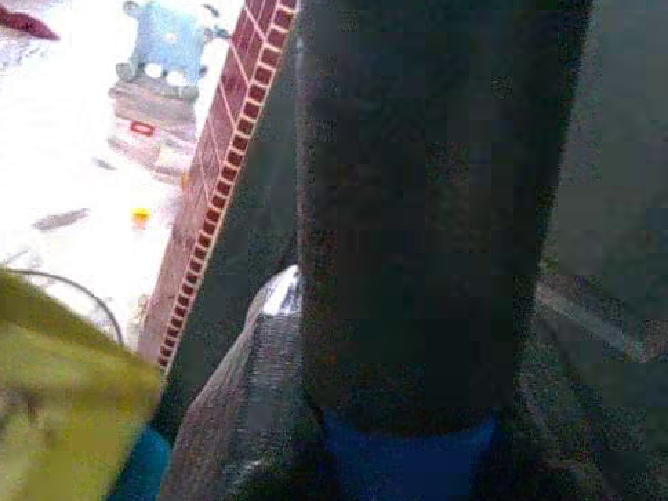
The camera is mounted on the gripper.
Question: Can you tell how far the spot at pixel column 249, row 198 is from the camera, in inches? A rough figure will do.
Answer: Around 23 inches

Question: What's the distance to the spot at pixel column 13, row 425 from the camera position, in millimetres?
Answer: Around 552 millimetres

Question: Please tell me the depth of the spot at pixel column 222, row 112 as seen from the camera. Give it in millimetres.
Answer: Around 595 millimetres

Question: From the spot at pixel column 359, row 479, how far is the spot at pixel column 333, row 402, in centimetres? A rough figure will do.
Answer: Around 1 centimetre

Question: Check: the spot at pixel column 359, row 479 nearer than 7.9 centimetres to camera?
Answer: Yes

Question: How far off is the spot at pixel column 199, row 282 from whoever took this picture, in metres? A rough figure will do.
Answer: Around 0.65 metres

